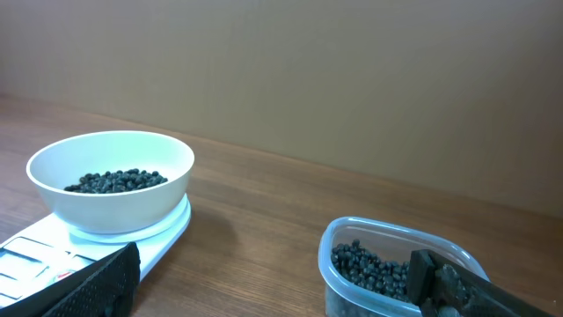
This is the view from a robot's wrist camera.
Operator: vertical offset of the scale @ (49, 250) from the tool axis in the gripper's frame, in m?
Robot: 0.138 metres down.
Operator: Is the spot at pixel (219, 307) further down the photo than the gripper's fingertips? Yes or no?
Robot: Yes.
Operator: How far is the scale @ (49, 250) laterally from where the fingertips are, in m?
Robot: 0.239 metres to the left.
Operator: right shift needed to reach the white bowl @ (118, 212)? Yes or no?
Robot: No.
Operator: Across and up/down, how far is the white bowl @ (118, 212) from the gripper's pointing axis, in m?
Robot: 0.156 metres to the left / 0.090 metres down.
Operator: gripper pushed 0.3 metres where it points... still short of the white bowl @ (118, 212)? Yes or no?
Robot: No.
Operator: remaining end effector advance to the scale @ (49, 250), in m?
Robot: 0.153 metres.
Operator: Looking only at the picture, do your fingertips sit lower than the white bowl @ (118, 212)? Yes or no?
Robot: Yes.
